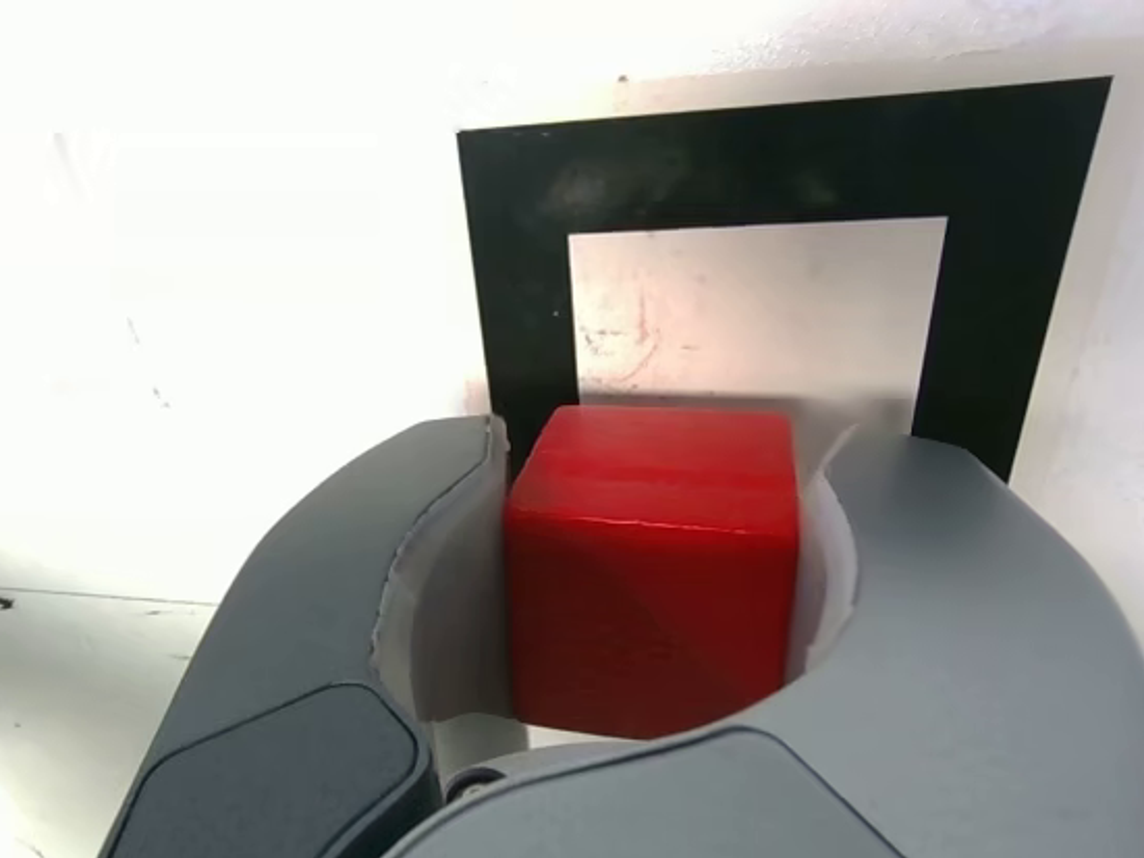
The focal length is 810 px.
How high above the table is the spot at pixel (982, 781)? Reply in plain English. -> Its height is 0.100 metres.
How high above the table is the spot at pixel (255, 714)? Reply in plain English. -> It's 0.099 metres up.
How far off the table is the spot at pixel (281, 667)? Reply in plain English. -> Its height is 0.093 metres.
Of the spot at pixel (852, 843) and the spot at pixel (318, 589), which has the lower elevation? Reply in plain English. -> The spot at pixel (318, 589) is lower.
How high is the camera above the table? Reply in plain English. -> The camera is at 0.143 metres.
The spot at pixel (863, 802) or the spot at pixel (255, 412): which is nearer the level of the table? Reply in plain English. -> It's the spot at pixel (255, 412).
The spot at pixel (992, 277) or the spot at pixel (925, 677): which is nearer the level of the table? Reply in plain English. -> The spot at pixel (992, 277) is lower.
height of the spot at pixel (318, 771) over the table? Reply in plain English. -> Its height is 0.104 metres.
